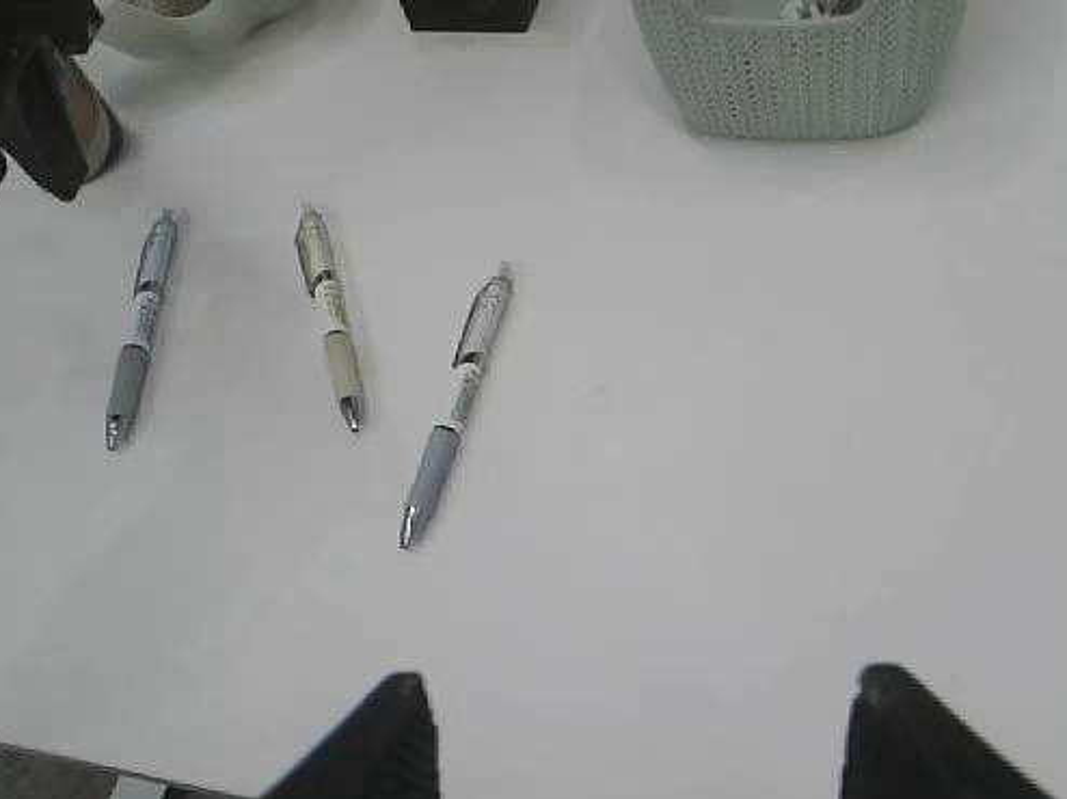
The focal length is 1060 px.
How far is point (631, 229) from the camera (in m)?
0.501
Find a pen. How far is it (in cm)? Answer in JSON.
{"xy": [489, 312], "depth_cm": 47.9}
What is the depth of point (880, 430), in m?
0.421
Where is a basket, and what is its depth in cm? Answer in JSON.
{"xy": [757, 74], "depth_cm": 46.9}
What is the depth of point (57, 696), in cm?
43.0
